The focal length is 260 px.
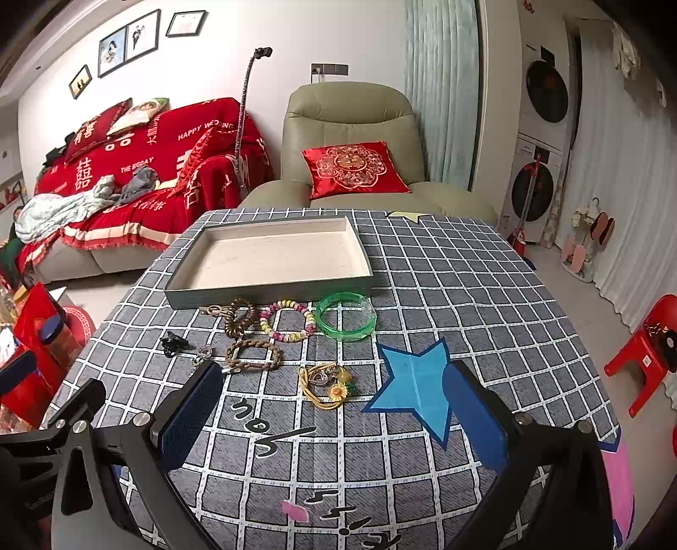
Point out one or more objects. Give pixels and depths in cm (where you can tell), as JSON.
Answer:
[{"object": "green bangle", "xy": [346, 316]}, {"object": "braided band", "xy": [253, 354]}, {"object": "green armchair", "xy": [351, 140], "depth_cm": 119.4}, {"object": "shallow grey tray", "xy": [271, 289], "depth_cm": 32.5}, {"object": "dark bead bracelet", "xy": [240, 317]}, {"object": "red stool", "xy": [648, 347]}]

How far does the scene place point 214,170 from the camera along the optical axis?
902mm

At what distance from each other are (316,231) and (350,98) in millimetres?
1126

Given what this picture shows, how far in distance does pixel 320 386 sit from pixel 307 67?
1.951 metres

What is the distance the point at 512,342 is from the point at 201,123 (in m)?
1.834

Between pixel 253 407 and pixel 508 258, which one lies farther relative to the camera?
pixel 508 258

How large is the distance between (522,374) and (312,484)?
0.261 metres

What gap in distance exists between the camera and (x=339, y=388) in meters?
0.236

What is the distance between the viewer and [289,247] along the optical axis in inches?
18.00

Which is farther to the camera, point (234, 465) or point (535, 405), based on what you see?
point (535, 405)

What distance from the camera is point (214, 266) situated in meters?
0.408

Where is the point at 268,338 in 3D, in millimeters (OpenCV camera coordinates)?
(-74, 58, 296)

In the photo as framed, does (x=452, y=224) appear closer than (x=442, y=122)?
Yes

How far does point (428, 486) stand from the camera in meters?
0.159

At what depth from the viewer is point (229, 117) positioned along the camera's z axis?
1.281 m

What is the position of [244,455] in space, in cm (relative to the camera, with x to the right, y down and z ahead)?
(-7.6, 14.5, 18.3)

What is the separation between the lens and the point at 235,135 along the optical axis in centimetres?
122.6

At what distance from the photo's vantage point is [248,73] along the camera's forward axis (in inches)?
27.01
